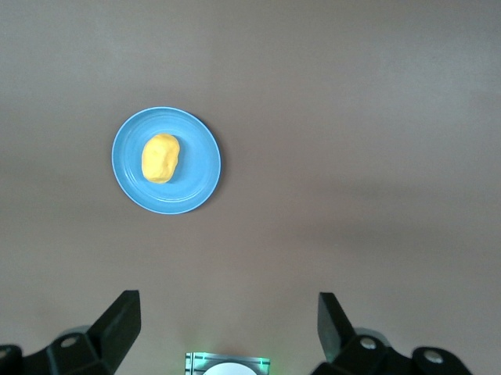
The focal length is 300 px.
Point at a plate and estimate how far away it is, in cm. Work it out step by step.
Location: (192, 183)
Endpoints: (112, 160), (220, 160)
Apparent size = 220 − 112 = 108 px
Physical size ≈ 20.0 cm
Distance = focal length × physical size / apparent size = 300 × 20.0 / 108 = 55.6 cm
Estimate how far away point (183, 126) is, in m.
0.551
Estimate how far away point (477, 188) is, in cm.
58.4
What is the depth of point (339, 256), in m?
0.624
